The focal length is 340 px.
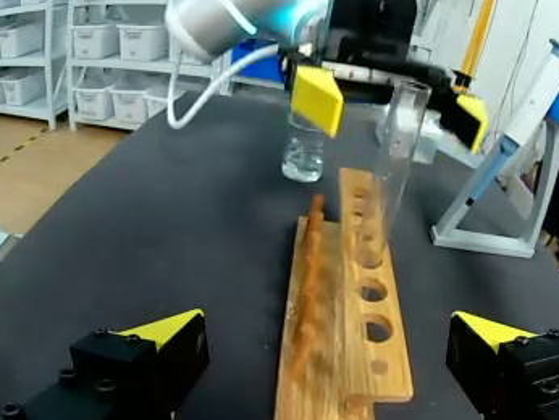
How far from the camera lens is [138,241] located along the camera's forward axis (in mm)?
338

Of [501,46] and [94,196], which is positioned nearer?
[94,196]

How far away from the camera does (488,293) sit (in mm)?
326

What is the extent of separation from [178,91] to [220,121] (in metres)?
1.656

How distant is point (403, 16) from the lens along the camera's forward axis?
0.715 ft

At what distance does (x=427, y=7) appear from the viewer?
5.619 ft

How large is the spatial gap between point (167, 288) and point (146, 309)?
0.100 feet

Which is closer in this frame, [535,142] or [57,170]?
[57,170]

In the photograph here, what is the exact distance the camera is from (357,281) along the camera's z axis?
8.37 inches

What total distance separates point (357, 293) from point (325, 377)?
0.075 meters

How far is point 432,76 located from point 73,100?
8.443 ft

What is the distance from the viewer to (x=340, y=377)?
0.735ft

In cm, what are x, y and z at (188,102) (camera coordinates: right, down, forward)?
(-20.4, -23.0, 70.1)

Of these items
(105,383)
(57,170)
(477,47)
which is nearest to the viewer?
(105,383)

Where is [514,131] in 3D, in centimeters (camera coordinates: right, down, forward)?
(23.1, -7.8, 27.4)

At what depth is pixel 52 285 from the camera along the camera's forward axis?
0.877ft

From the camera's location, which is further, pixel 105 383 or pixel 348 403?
pixel 348 403

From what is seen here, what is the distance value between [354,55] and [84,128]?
8.470 feet

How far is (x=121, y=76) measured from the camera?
2220 millimetres

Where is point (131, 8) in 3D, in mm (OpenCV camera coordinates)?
(-1191, -1493, 2104)

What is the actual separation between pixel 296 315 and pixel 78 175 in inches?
75.55

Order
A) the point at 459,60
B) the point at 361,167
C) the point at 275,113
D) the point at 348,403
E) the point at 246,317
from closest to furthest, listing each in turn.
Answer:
the point at 348,403 < the point at 246,317 < the point at 361,167 < the point at 275,113 < the point at 459,60

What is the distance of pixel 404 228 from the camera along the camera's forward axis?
41.8 cm
